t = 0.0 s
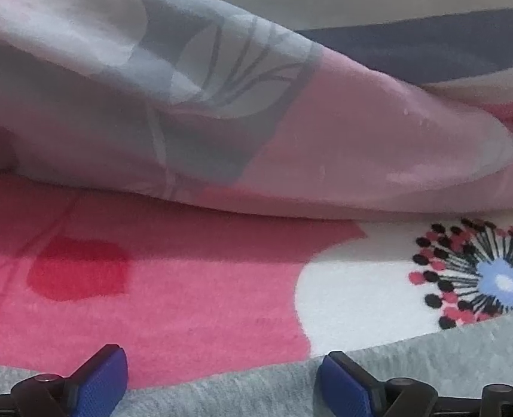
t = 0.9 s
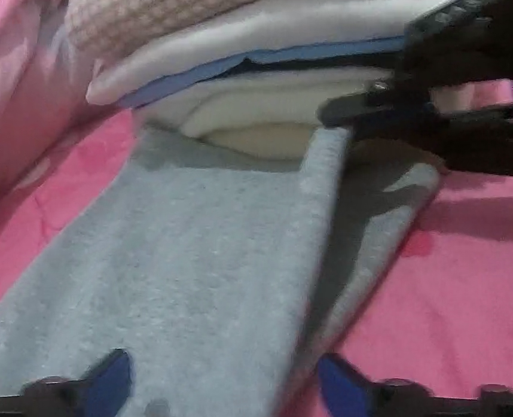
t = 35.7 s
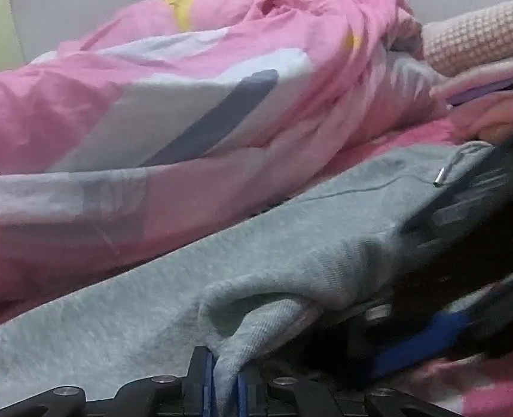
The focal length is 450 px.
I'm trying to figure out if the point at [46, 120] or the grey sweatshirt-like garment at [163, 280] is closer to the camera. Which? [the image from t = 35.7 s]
grey sweatshirt-like garment at [163, 280]
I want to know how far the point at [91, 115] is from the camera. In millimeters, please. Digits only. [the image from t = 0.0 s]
174
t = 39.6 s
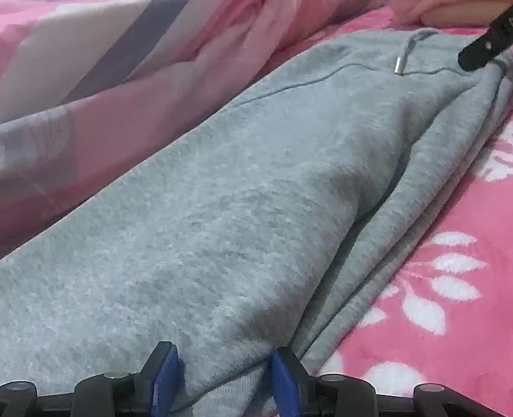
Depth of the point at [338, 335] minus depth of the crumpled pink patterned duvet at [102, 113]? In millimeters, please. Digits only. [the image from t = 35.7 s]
-245
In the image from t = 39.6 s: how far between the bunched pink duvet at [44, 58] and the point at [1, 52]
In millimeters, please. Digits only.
41
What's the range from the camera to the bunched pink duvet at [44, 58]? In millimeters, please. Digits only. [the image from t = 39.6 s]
358
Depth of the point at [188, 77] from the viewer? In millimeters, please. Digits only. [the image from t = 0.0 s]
170
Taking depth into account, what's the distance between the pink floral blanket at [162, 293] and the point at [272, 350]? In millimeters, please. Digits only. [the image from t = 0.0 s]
55
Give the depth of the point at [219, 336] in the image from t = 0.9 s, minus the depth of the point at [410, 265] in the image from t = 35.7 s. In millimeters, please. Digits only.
48
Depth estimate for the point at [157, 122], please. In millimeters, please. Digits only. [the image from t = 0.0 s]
180
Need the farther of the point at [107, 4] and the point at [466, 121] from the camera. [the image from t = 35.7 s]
point at [107, 4]
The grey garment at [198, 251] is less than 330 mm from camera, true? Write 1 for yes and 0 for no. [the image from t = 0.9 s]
1
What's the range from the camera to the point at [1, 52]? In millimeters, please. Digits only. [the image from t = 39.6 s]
334
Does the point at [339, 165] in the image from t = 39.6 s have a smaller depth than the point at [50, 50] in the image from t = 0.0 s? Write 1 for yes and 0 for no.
0
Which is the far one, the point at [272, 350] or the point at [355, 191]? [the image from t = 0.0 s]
point at [355, 191]
